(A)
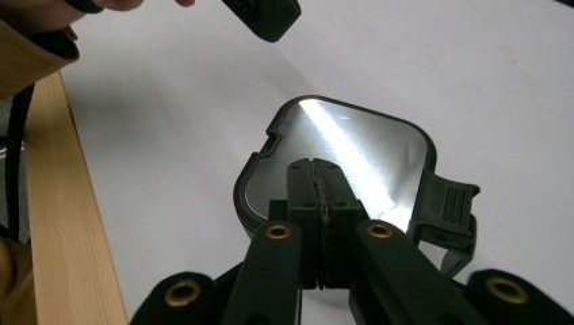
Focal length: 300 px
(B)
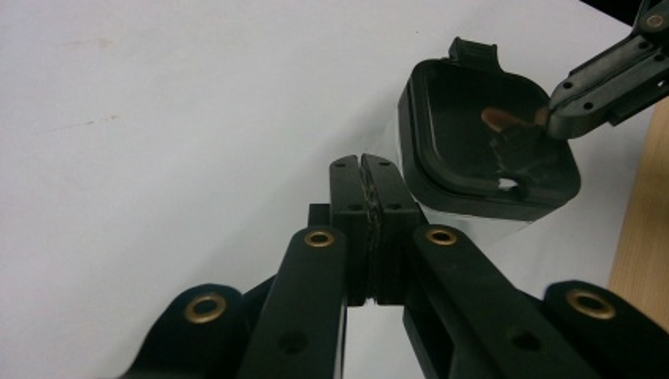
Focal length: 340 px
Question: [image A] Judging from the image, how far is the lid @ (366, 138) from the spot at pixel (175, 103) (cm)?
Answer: About 20.7 cm.

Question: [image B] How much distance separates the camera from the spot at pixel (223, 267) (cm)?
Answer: About 18.6 cm.

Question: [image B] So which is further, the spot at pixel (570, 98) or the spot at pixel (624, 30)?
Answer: The spot at pixel (624, 30).

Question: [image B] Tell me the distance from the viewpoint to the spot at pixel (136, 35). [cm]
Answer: About 25.6 cm.

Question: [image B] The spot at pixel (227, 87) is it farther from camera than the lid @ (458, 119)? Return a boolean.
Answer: True

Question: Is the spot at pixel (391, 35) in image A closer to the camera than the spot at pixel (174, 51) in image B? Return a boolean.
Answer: False

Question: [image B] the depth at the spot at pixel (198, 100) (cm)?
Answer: About 23.7 cm.

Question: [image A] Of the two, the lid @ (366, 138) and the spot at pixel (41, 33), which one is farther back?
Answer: The spot at pixel (41, 33).

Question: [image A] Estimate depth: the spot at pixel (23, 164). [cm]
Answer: About 25.0 cm.

